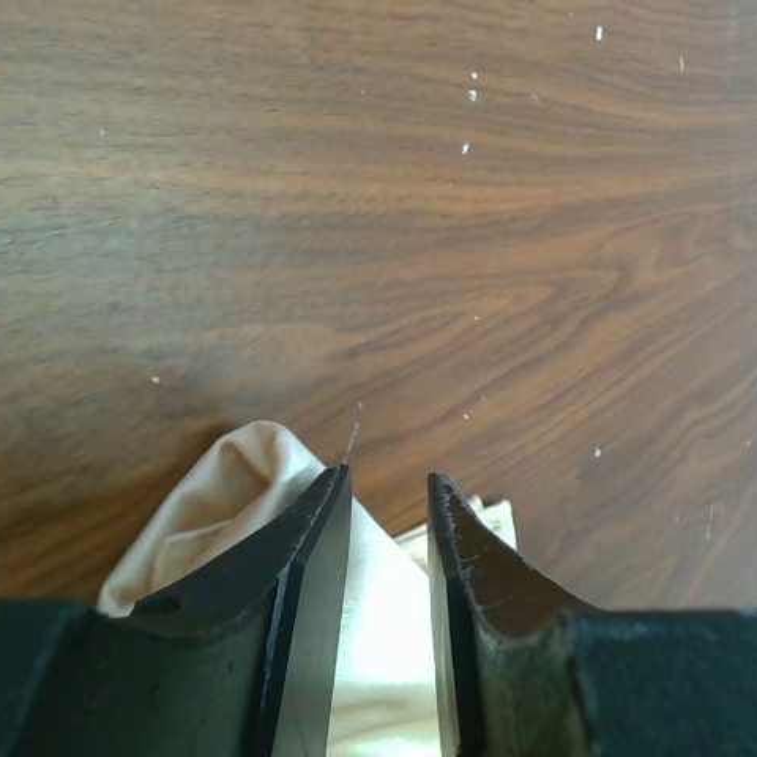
Question: gripper to the soft peach-orange cloth napkin @ (259, 466): go left or go right?
[1] right
[2] left
Answer: [2] left

Question: Give me the depth of the soft peach-orange cloth napkin @ (259, 466).
[1] 27 in
[2] 7 in
[3] 55 in
[4] 13 in
Answer: [2] 7 in

